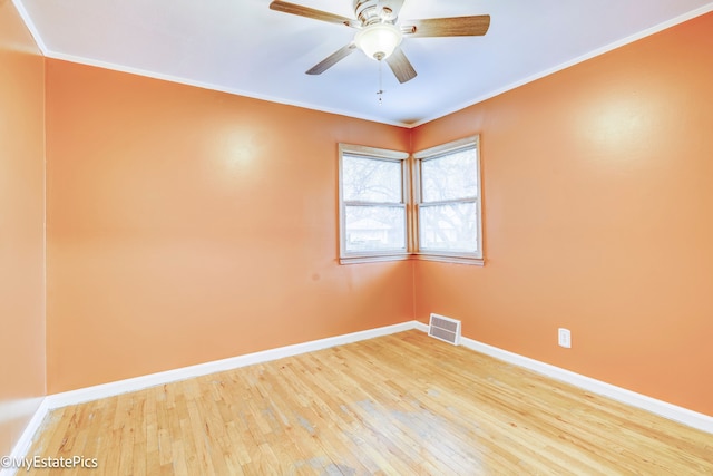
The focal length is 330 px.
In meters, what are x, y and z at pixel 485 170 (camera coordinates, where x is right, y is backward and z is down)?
(1.28, -3.32, -0.67)

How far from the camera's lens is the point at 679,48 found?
2107mm

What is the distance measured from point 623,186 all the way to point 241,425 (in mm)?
3067

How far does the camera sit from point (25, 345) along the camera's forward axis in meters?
2.00

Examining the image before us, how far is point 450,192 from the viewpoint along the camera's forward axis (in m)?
3.76

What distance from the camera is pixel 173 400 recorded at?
248 centimetres

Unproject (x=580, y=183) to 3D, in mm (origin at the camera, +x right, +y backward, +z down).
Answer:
(1730, -2580, -421)

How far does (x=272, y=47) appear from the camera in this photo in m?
2.38

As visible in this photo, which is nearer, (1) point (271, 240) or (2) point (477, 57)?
(2) point (477, 57)

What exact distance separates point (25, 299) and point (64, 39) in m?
1.72

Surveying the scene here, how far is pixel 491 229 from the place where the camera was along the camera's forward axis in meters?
3.28

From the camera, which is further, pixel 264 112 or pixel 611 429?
pixel 264 112

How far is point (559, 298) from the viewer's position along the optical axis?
9.02 ft

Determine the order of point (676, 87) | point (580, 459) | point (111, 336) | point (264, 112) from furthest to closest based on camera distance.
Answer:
1. point (264, 112)
2. point (111, 336)
3. point (676, 87)
4. point (580, 459)

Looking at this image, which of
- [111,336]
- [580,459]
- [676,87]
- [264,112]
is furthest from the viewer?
[264,112]

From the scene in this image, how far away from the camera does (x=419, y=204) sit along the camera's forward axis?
4141mm

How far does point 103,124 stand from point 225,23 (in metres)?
1.29

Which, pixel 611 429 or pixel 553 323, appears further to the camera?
pixel 553 323

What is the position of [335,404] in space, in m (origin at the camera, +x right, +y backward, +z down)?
(-0.15, -2.41, 1.19)

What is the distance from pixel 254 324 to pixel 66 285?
1443 millimetres

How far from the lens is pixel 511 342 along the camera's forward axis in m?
3.11

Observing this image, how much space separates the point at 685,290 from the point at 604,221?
2.05 ft

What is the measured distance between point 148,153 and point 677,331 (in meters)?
3.99
